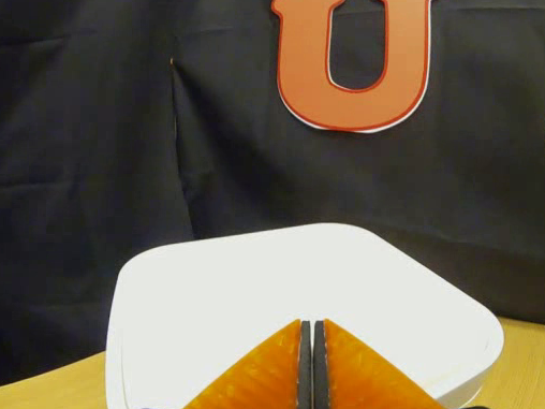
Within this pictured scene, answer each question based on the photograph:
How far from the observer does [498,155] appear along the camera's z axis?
370mm

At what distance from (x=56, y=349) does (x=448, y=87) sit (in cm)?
108.3

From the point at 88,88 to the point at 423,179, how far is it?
2.231ft

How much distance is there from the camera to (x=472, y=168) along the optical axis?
1.311ft

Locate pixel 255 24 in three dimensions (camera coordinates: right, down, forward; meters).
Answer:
(-0.042, -0.379, 0.561)

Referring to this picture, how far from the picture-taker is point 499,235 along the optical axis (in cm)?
40.0

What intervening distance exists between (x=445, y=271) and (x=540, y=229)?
0.551 feet

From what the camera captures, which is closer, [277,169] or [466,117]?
[466,117]

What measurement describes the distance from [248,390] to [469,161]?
1.413 ft

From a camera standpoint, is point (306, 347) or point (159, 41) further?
point (159, 41)

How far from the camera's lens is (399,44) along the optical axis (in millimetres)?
410

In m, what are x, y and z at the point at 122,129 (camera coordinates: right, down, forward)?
(-0.332, -0.180, 0.686)

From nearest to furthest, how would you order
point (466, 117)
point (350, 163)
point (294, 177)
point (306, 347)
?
point (306, 347) < point (466, 117) < point (350, 163) < point (294, 177)

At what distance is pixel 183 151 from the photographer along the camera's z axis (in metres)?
0.746

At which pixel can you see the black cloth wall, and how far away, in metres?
(64, 63), 0.577 metres

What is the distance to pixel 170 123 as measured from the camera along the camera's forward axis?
0.732 meters

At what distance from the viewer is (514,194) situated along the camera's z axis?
370 millimetres

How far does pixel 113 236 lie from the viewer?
743mm
